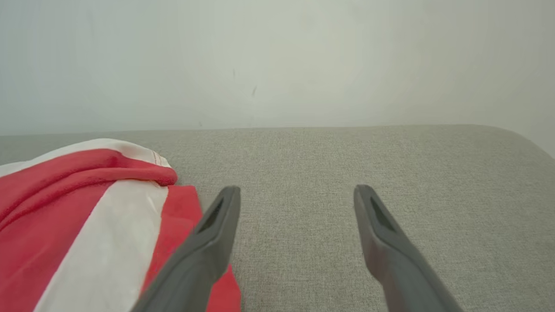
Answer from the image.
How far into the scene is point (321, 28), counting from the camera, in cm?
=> 47.6 cm
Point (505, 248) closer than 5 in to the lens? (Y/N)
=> N
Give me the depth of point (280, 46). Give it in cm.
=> 49.7 cm
